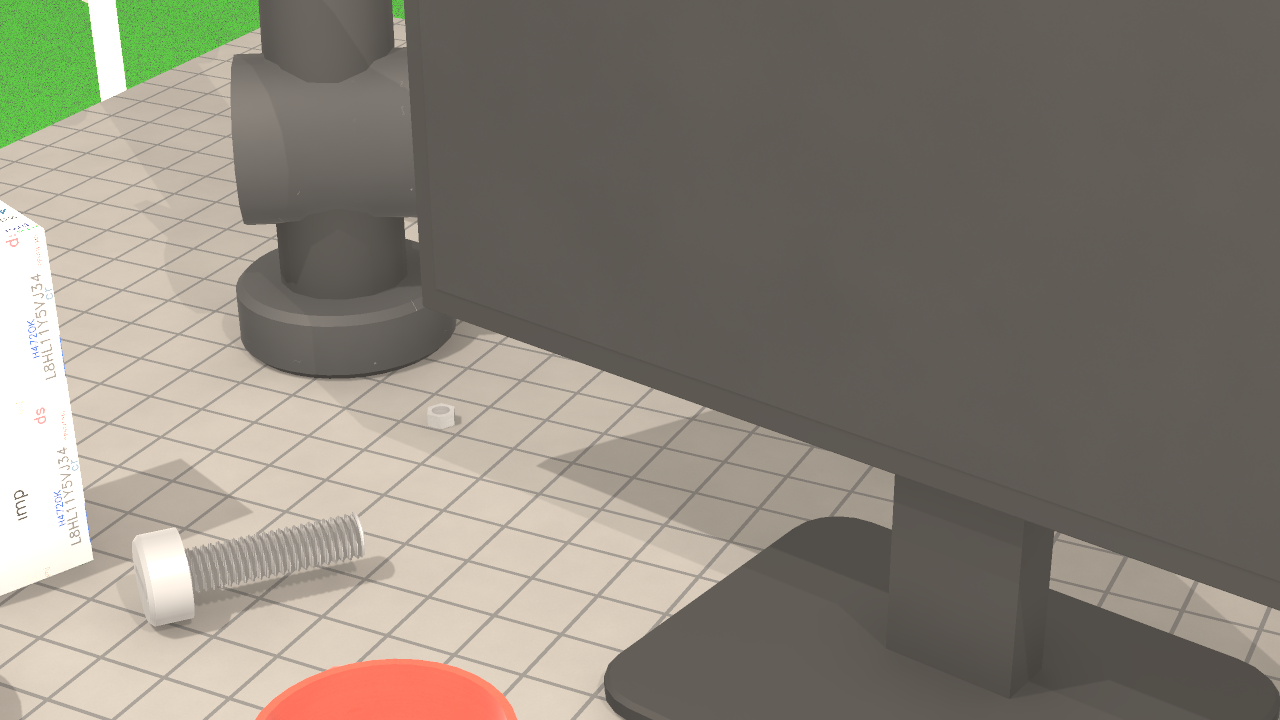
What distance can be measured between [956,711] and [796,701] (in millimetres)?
60

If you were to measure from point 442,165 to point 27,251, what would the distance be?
0.557ft

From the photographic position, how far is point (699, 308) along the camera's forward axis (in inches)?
31.69

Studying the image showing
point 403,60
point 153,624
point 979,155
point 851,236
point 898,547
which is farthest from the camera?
point 403,60

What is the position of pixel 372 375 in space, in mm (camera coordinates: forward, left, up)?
(1060, 136, -8)

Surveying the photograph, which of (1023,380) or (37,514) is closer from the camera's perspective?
(1023,380)

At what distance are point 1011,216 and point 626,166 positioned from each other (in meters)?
0.17

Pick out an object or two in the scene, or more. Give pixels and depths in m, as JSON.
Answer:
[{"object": "bolt", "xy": [233, 561], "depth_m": 0.857}]

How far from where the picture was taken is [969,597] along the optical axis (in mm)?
785

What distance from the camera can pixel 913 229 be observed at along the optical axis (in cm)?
72.7

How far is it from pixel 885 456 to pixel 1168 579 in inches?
7.11

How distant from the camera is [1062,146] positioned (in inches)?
26.69

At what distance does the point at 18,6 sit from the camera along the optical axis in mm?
4380

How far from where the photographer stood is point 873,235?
739 millimetres

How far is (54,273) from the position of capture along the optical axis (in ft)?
3.86

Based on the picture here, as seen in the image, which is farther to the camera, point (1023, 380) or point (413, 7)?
point (413, 7)

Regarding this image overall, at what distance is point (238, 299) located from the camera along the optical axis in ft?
3.52

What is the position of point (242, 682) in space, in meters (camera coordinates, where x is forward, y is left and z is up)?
(0.822, 0.156, -0.127)
